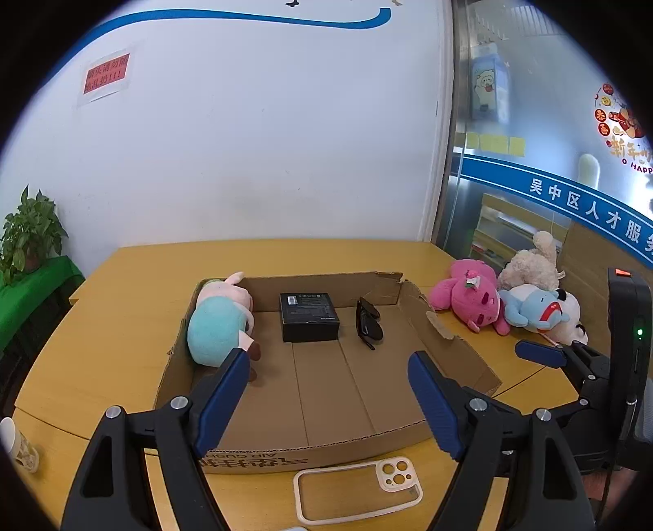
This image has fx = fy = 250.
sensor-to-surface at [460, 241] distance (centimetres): 99
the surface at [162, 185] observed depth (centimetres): 70
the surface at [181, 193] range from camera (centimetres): 74
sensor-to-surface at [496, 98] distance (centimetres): 61
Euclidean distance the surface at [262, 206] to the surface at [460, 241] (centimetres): 84
